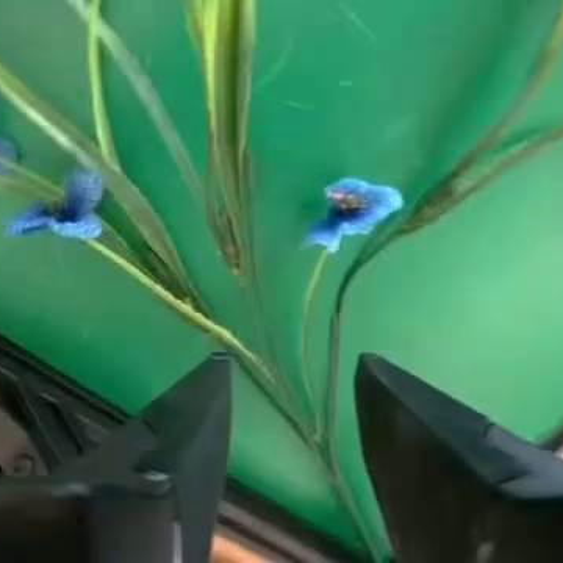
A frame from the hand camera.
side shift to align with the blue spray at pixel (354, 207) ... Right 3.6 centimetres
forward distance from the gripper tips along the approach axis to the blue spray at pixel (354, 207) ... 9.6 centimetres
